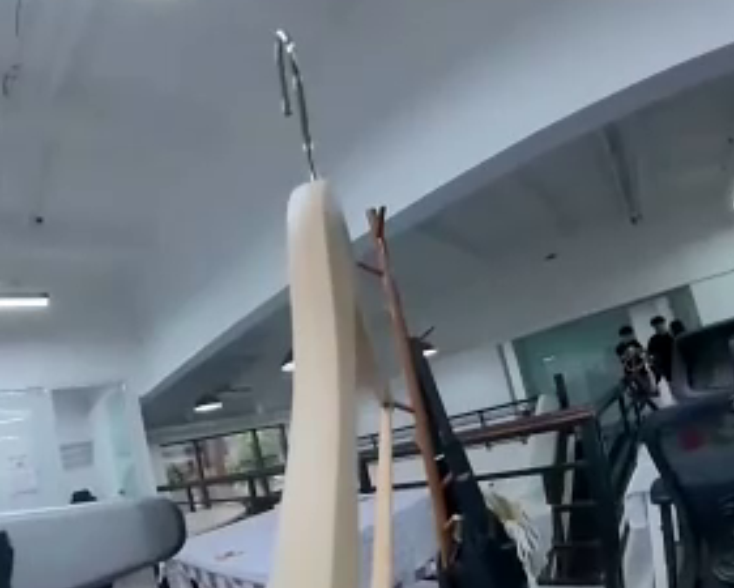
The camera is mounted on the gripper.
- the spot at (191, 233) z-depth: 365 cm.
- dist the spot at (40, 325) to the spot at (521, 573): 499 cm.
- the spot at (186, 197) depth value: 365 cm.
- how much farther the spot at (40, 325) is than the spot at (322, 516): 356 cm.
- more remote of the spot at (521, 573) and the spot at (468, 330): The spot at (468, 330).
- the spot at (87, 372) distance from viewpoint: 387 cm.
